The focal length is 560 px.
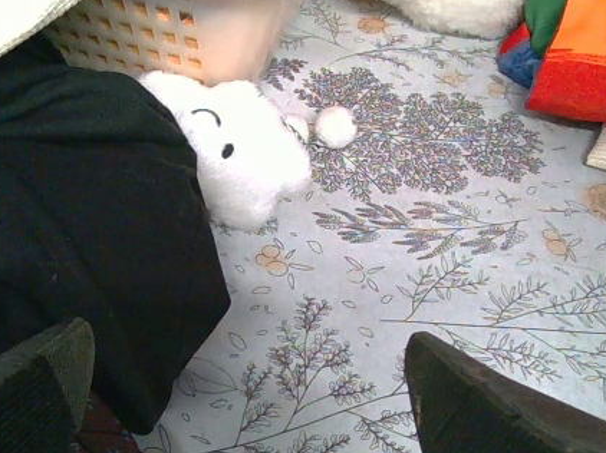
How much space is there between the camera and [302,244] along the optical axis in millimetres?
310

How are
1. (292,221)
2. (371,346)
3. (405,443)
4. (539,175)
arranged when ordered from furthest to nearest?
(539,175) > (292,221) > (371,346) > (405,443)

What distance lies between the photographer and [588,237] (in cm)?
33.1

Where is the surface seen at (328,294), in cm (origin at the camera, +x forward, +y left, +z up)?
(29.0, -1.3, -3.6)

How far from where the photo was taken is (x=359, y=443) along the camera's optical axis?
0.783 ft

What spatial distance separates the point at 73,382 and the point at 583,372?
243mm

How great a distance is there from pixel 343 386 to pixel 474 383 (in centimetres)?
15.5

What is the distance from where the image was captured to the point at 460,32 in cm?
44.8

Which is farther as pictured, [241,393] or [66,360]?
[241,393]

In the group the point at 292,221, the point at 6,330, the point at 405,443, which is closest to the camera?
the point at 6,330

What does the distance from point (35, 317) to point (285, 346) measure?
124 millimetres

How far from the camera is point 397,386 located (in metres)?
0.257

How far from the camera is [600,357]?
0.282 meters

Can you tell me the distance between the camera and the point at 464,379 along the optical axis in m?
0.113

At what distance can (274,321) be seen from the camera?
0.277 meters

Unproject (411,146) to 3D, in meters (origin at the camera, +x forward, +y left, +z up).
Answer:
(0.368, -0.068, 0.050)

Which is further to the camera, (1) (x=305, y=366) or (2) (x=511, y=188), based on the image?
(2) (x=511, y=188)

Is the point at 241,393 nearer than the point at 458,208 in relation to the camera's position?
Yes

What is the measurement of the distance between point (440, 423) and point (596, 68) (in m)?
0.300

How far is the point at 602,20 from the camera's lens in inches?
14.15

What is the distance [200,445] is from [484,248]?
0.615 ft

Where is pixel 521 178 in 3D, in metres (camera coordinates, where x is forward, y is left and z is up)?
(0.357, -0.133, 0.029)

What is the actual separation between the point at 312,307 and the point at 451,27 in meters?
0.268
